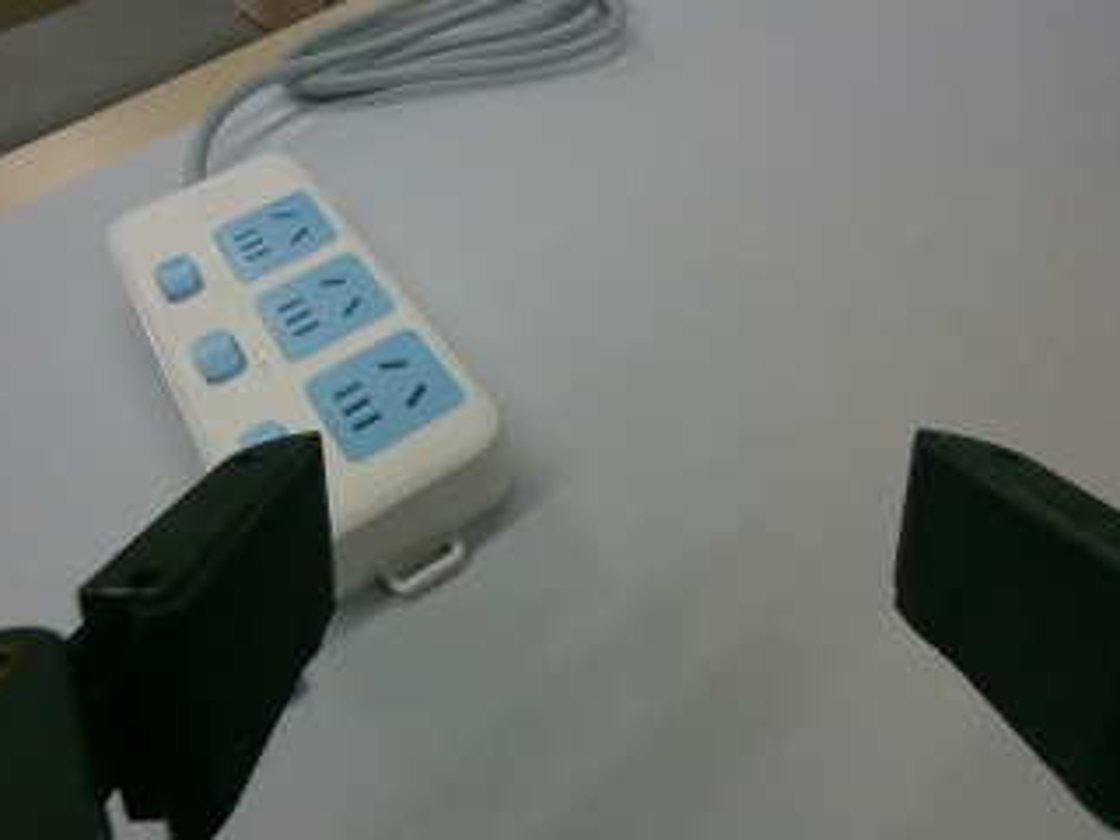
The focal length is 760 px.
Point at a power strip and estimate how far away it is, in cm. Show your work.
Pixel: (295, 341)
Opposite edges: (205, 460), (408, 299)
Size in the image = √((408 - 205)² + (460 - 299)²) = 259 px
Physical size ≈ 7.1 cm
Depth = focal length · physical size / size in the image = 760 · 7.1 / 259 = 20.8 cm
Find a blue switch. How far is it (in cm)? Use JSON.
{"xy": [218, 355], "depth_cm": 21.5}
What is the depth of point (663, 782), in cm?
16.7
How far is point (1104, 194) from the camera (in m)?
0.271
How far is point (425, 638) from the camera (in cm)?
19.3
